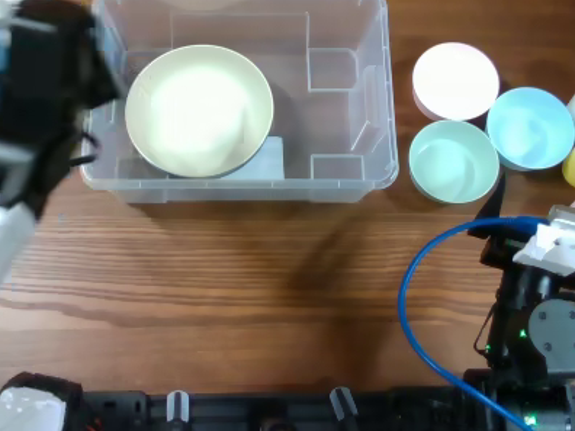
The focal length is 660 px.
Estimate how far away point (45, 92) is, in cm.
49.1
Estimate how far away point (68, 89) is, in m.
0.516
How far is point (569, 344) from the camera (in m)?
0.578
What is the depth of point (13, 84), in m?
0.493
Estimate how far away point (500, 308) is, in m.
0.686
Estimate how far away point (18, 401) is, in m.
0.634
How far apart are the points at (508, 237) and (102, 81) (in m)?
0.439
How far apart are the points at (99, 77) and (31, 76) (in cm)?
13.8
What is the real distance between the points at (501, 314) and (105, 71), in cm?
46.0
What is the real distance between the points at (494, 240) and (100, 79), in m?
0.429
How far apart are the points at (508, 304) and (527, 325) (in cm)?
8.8
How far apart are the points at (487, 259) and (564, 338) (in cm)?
15.2
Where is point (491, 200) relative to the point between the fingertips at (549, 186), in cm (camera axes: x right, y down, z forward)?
-7.3, 1.5, -2.2
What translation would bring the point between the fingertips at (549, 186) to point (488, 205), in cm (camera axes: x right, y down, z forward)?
-7.8, 2.0, -2.7
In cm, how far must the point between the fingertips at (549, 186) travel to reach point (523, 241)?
9.3
